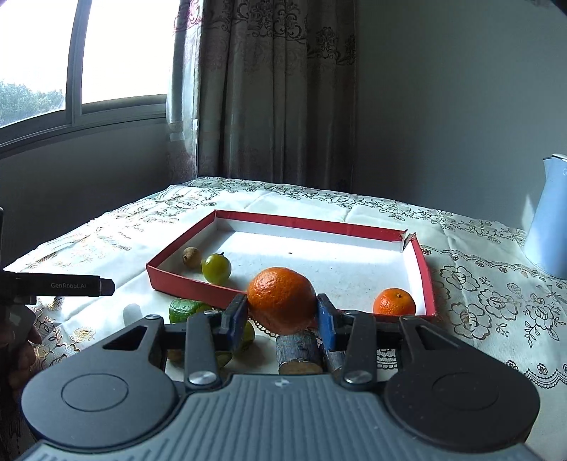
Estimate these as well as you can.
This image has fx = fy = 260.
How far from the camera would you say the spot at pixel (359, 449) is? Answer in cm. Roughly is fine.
3 cm

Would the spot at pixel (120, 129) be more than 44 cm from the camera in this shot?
Yes

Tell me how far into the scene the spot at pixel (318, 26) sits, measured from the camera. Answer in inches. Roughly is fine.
37 in

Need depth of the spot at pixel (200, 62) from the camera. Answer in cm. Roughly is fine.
68 cm

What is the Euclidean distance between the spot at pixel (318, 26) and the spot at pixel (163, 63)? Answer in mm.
717 mm

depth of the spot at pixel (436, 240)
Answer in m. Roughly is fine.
0.43 m

